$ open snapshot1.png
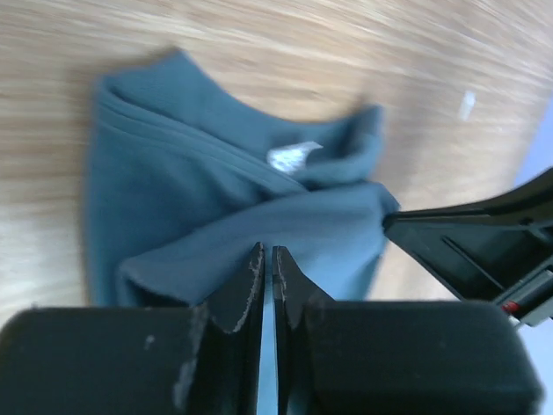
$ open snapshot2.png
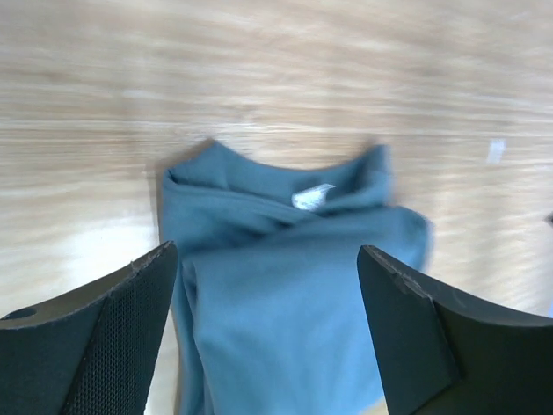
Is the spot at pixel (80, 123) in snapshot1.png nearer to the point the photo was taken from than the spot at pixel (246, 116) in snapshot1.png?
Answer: yes
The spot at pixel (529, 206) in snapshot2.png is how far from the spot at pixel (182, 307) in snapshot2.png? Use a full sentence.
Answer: Measured in 3D, the distance from the spot at pixel (182, 307) in snapshot2.png to the spot at pixel (529, 206) in snapshot2.png is 47.3 centimetres.
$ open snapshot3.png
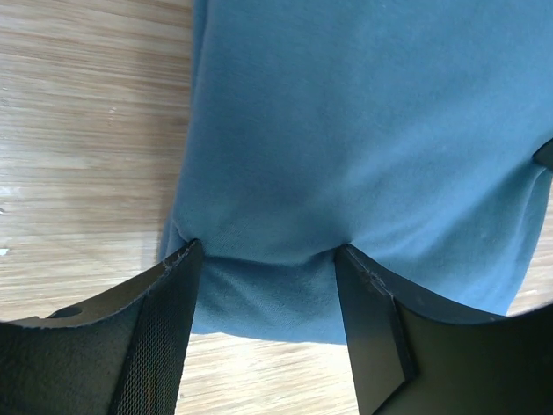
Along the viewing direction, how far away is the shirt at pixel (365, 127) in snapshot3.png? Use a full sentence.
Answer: From where the picture was taken, the shirt at pixel (365, 127) in snapshot3.png is about 12.0 centimetres away.
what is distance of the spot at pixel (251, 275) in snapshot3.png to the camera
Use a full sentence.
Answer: The distance between the lens and the spot at pixel (251, 275) in snapshot3.png is 13.9 centimetres.
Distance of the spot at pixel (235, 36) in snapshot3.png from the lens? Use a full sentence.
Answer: Seen from the camera, the spot at pixel (235, 36) in snapshot3.png lies at a depth of 9.9 centimetres.
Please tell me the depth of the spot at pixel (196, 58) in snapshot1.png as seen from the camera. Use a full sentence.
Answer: By my estimate, the spot at pixel (196, 58) in snapshot1.png is 15.0 centimetres from the camera.
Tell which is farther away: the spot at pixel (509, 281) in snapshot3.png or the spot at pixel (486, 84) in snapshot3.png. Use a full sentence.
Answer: Of the spot at pixel (509, 281) in snapshot3.png and the spot at pixel (486, 84) in snapshot3.png, the one sitting further away is the spot at pixel (509, 281) in snapshot3.png.
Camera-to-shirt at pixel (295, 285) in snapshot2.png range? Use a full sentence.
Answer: The camera depth at the shirt at pixel (295, 285) in snapshot2.png is 22.4 centimetres.
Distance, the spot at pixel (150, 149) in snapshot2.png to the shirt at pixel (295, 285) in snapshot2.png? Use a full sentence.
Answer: The segment joining the spot at pixel (150, 149) in snapshot2.png and the shirt at pixel (295, 285) in snapshot2.png has a length of 12.2 centimetres.
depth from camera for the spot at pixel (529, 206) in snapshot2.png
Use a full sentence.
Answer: The distance from the camera to the spot at pixel (529, 206) in snapshot2.png comes out to 46.2 centimetres.
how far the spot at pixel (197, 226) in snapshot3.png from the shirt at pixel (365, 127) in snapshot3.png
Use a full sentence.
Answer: The distance separating the spot at pixel (197, 226) in snapshot3.png and the shirt at pixel (365, 127) in snapshot3.png is roughly 6.9 centimetres.
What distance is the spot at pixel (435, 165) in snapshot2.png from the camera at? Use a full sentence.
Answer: The picture puts the spot at pixel (435, 165) in snapshot2.png at a depth of 33.6 centimetres.
